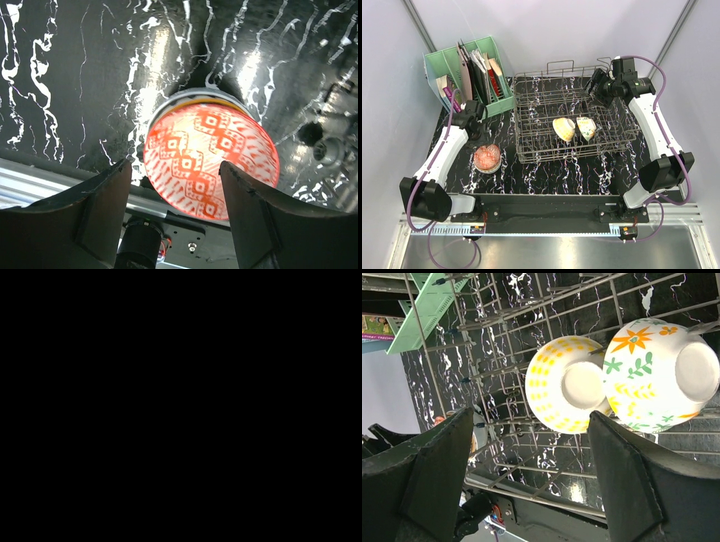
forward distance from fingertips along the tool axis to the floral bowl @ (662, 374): 6.7 cm
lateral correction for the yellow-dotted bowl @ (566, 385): Right
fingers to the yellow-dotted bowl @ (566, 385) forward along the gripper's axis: 10.0 cm
